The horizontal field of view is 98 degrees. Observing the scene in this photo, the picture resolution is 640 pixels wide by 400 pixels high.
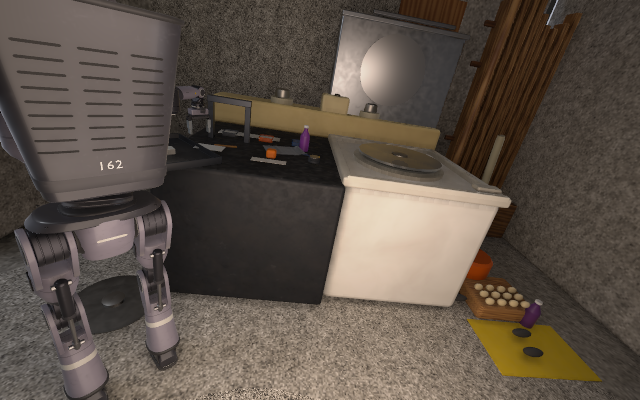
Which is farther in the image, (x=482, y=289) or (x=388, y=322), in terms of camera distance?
(x=482, y=289)

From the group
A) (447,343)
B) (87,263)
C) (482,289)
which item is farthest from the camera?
(482,289)

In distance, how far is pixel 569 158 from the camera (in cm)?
254.1

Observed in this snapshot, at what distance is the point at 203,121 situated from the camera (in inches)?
122.49

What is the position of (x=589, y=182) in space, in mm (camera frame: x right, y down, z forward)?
(2251, -146, 2345)

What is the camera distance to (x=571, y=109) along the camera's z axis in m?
2.581

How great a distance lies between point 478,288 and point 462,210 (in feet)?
2.496

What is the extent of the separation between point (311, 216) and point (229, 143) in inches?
31.34

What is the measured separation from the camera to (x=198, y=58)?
2.847m

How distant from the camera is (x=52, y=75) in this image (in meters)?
0.547

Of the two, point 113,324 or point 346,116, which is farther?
point 346,116

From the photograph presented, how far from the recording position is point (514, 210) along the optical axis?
10.048ft

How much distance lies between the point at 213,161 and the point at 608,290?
9.639 ft

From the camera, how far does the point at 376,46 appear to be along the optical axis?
2.274 meters

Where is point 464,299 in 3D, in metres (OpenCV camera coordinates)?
(1.057, 0.728, 2.053)

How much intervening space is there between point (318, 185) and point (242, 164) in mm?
443

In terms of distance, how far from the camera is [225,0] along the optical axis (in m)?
2.652

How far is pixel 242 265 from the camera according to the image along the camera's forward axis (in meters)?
1.679

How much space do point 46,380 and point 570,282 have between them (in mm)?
3527

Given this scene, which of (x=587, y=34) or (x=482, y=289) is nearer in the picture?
(x=482, y=289)

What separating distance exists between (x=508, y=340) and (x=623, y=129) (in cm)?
184.7

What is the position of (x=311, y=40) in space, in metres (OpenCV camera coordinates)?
(-0.086, -1.605, 2.825)

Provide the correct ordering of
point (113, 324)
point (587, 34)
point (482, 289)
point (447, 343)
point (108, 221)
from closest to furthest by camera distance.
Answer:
point (108, 221), point (113, 324), point (447, 343), point (482, 289), point (587, 34)
